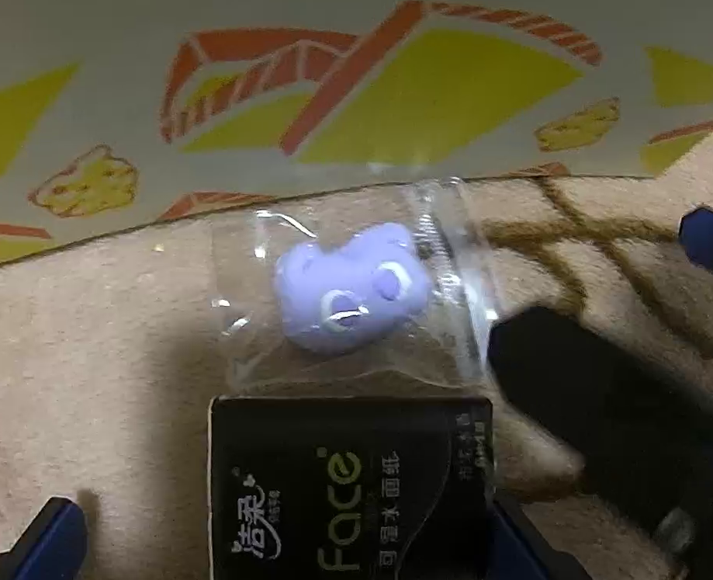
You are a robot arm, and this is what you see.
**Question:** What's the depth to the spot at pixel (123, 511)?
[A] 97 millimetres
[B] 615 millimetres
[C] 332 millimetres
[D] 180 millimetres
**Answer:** A

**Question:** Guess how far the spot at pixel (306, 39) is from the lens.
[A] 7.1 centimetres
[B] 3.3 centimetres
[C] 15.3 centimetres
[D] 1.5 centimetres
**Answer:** A

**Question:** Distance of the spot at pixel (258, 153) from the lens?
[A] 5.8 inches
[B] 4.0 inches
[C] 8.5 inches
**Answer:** B

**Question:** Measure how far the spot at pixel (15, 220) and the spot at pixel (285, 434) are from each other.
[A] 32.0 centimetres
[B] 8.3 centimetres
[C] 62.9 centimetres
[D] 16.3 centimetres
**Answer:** B

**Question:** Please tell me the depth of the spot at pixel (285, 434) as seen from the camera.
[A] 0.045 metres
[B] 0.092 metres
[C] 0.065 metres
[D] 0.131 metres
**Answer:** B

